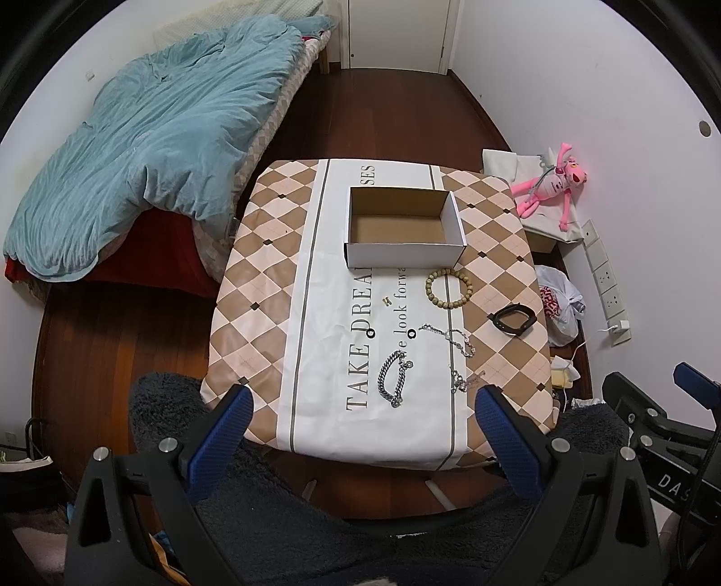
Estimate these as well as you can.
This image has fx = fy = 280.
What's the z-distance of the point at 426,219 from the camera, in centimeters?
The z-distance from the camera to the point at 426,219 is 48.7 centimetres.
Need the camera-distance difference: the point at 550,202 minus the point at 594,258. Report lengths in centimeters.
Behind the point at 594,258, at a greater camera distance, sits the point at 550,202, by 12.9 centimetres.
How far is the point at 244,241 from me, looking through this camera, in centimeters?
The point at 244,241 has a depth from the camera of 46.9 centimetres.
